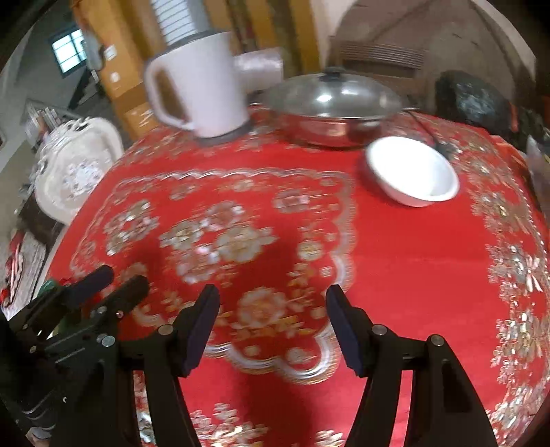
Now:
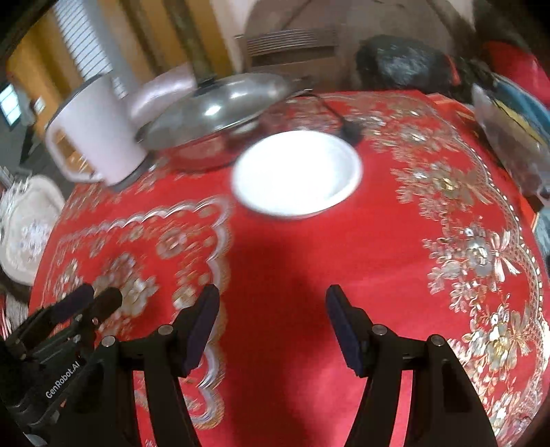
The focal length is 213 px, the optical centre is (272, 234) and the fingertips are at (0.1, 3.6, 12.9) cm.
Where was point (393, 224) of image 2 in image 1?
[468, 227]
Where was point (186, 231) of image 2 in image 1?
[308, 194]
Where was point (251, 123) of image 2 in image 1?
[375, 122]
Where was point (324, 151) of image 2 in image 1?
[429, 161]
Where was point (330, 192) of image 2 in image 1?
[430, 192]
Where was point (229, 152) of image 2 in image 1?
[348, 139]
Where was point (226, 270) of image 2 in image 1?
[353, 233]
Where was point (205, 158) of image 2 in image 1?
[327, 137]
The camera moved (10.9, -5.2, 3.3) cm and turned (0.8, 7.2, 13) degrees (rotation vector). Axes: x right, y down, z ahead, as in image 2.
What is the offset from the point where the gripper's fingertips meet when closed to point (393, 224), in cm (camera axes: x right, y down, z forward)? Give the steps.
Same point in image 1: (468, 227)
Lens distortion: too large to triangulate
Depth ≈ 19.7 cm
Right of the camera ≈ 12.6 cm
Down from the camera ≈ -1.1 cm
Offset = (right, down, depth) - fingertips = (12.6, -1.1, 19.7) - (0.1, 3.6, 12.9) = (12.5, -4.7, 6.8) cm
Is that point where the fingertips would close? no
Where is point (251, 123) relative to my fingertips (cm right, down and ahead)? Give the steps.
Same point in image 1: (375, 122)
Lens distortion: too large to triangulate
Depth ≈ 23.7 cm
Right of the camera ≈ -2.6 cm
Down from the camera ≈ -13.7 cm
Offset = (right, down, depth) - fingertips = (-2.6, -13.7, 23.7) - (0.1, 3.6, 12.9) = (-2.7, -17.3, 10.8) cm
Is that point where the fingertips would close? no
